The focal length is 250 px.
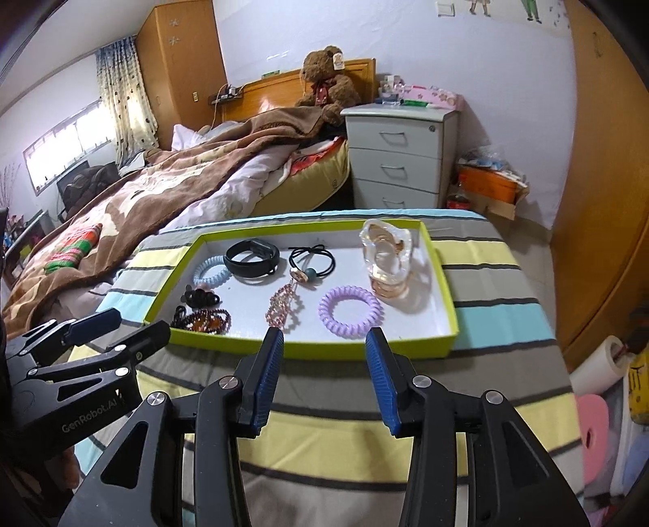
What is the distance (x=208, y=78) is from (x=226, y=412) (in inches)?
96.12

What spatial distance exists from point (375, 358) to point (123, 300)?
357mm

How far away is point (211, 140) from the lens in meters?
1.17

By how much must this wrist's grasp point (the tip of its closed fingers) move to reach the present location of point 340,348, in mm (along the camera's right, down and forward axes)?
(12, 16, 39)

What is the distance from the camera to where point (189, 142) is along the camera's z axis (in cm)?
148.6

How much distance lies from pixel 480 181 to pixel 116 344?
1.20 m

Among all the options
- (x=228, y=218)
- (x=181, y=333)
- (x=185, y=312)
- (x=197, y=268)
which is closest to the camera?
(x=181, y=333)

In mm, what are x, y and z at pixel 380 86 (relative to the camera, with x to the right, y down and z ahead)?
(302, -969, 1008)

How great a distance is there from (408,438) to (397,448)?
0.034ft

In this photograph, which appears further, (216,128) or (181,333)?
(216,128)

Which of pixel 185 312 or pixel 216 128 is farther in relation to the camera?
pixel 216 128

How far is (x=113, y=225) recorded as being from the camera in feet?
2.19

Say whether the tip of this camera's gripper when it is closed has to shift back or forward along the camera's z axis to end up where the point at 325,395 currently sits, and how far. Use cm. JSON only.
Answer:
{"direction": "forward", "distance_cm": 3.8}

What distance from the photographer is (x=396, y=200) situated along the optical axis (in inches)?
38.09

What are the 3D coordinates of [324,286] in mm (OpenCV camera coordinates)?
(2, 14, 245)

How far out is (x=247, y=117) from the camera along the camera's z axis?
165.8cm

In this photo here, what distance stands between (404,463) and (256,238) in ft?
0.91

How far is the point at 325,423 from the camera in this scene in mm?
151

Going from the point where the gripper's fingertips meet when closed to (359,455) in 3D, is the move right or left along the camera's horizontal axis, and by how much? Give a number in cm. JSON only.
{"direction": "right", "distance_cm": 2.3}

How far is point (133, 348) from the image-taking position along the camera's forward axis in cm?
10.7

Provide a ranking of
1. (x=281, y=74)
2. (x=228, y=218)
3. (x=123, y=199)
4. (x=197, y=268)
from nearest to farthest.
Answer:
(x=197, y=268), (x=228, y=218), (x=123, y=199), (x=281, y=74)

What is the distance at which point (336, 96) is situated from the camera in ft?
2.94

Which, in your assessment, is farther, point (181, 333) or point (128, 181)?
point (128, 181)

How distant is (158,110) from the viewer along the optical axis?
5.312ft

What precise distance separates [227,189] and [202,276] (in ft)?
1.43

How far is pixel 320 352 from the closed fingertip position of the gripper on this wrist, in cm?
5.1

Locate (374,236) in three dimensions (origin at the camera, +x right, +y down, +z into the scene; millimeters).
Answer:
(52, -36, 242)
